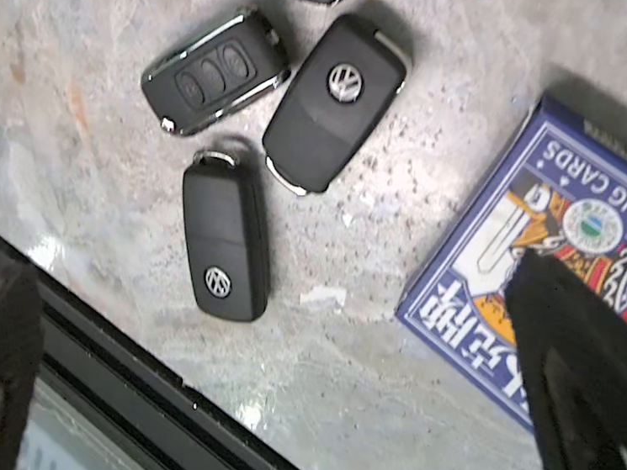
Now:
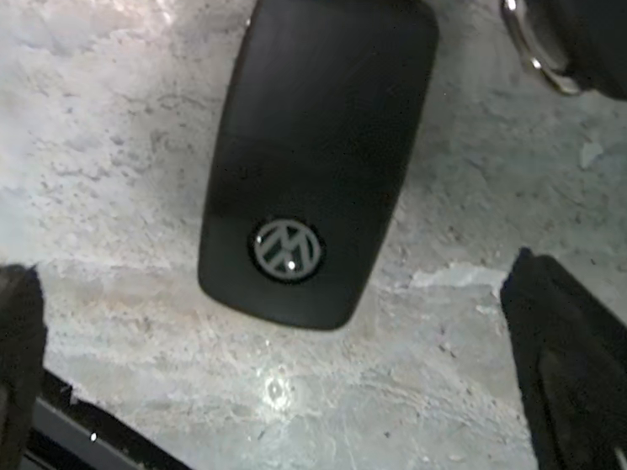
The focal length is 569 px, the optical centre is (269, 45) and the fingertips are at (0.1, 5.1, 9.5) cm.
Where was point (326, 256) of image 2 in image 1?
[232, 282]
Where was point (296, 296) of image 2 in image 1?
[229, 303]
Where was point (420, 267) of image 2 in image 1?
[301, 291]
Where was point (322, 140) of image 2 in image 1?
[216, 231]
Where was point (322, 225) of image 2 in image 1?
[226, 268]
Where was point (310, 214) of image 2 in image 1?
[220, 263]
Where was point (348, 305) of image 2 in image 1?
[256, 307]
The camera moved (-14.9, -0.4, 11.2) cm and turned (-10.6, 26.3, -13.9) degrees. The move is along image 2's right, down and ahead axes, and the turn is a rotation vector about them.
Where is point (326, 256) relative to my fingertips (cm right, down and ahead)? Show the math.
Match in image 1: (232, 282)
Lens distortion: small
With the camera's turn undone = (232, 282) rotated by (10.6, -26.3, 13.9) degrees = (-100, 143)
Disparity in x = -100 − 326 = -426 px
Pixels from centre = -100 − 269 = -369 px
Depth = (focal length × move right − pixels from centre × move ahead) / disparity = (569 × (-14.9) − (-369) × 11.2) / (-426) = (-8478.1 − (-4132.8)) / (-426) = -4345.3 / (-426) = 10.2 cm
Right of the camera ≈ 1.0 cm
Down from the camera ≈ 3.5 cm
From the fingertips = (right, down, depth) − fingertips = (1.0, 3.5, 10.2) − (0.1, 5.1, 9.5) = (0.9, -1.6, 0.7) cm
Between the fingers? maybe
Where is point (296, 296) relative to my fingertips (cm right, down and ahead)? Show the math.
Match in image 1: (229, 303)
Lens distortion: small
With the camera's turn undone = (229, 303) rotated by (10.6, -26.3, 13.9) degrees = (-108, 164)
Disparity in x = -108 − 296 = -404 px
Pixels from centre = -108 − 269 = -377 px
Depth = (focal length × move right − pixels from centre × move ahead) / disparity = (569 × (-14.9) − (-377) × 11.2) / (-404) = (-8478.1 − (-4222.4)) / (-404) = -4255.7 / (-404) = 10.5 cm
Right of the camera ≈ 0.5 cm
Down from the camera ≈ 4.3 cm
From the fingertips = (right, down, depth) − fingertips = (0.5, 4.3, 10.5) − (0.1, 5.1, 9.5) = (0.4, -0.8, 1.0) cm
Between the fingers? maybe
